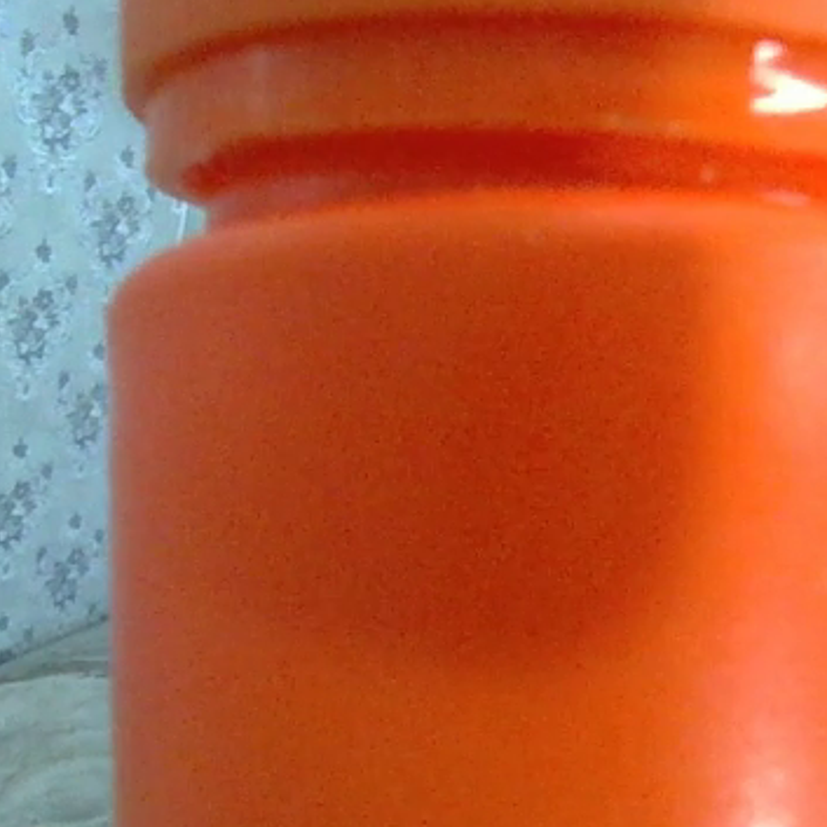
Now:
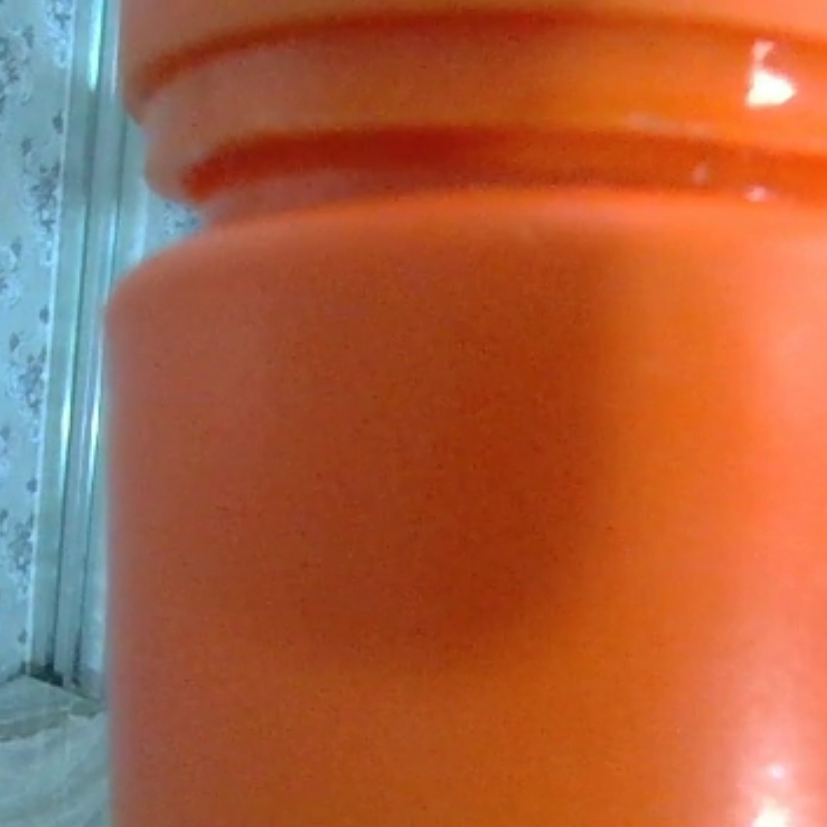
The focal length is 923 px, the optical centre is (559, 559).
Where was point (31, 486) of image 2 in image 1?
hidden
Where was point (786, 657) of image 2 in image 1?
moved
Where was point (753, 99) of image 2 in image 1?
moved
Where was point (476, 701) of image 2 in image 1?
moved
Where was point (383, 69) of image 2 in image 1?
moved
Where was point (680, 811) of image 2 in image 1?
moved
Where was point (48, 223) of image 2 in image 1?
hidden
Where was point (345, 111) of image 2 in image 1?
moved
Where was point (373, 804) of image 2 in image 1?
moved
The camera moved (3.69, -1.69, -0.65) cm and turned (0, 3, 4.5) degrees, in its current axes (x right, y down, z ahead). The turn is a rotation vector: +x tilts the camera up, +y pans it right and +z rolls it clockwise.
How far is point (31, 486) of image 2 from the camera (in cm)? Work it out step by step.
Match in image 1: hidden, so can't triangulate
Depth ≈ 70.1 cm
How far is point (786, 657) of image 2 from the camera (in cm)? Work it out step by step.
Match in image 1: it moved, so can't triangulate
Depth ≈ 3.8 cm
